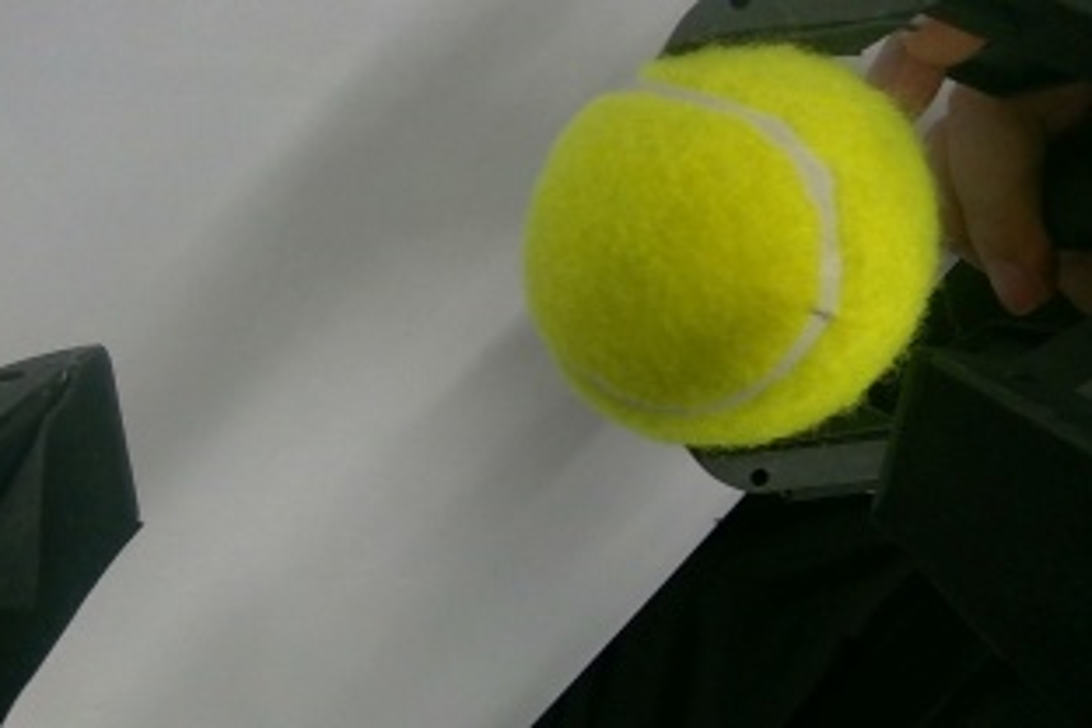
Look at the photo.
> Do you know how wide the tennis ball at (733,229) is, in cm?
6.0
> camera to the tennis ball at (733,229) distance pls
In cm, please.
10.2
